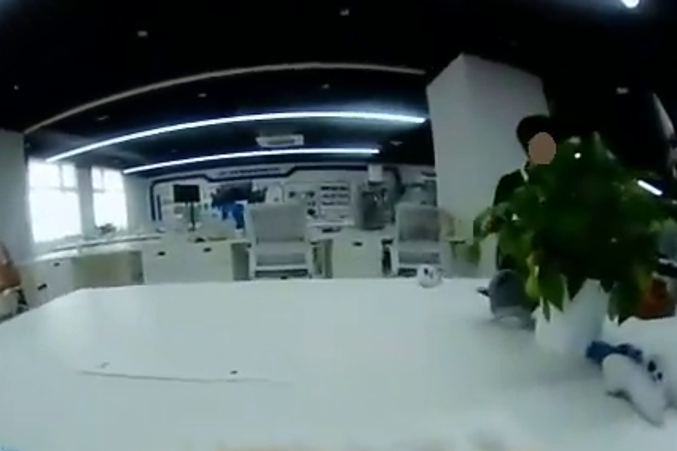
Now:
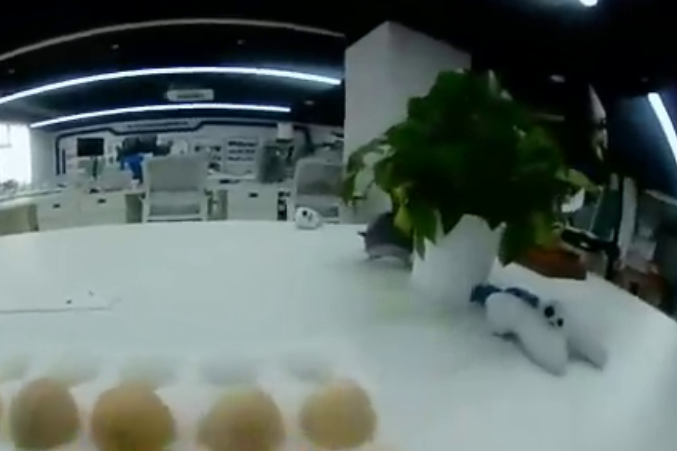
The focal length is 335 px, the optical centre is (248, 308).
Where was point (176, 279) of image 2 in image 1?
[329, 347]
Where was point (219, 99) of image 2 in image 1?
[308, 144]
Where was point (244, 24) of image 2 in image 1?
[326, 68]
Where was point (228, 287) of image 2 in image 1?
[383, 357]
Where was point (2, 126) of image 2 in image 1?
[95, 171]
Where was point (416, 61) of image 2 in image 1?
[494, 91]
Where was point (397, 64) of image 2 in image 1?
[476, 97]
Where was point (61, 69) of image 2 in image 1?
[151, 116]
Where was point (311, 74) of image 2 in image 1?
[396, 114]
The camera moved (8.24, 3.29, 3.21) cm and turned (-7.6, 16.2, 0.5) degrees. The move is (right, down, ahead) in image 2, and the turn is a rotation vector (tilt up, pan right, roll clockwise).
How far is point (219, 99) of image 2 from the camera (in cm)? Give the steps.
Match in image 1: (308, 144)
Lens distortion: too large to triangulate
Estimated depth ≈ 540.2 cm
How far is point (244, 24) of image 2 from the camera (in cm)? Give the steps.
Match in image 1: (326, 68)
Lens distortion: too large to triangulate
Estimated depth ≈ 269.3 cm
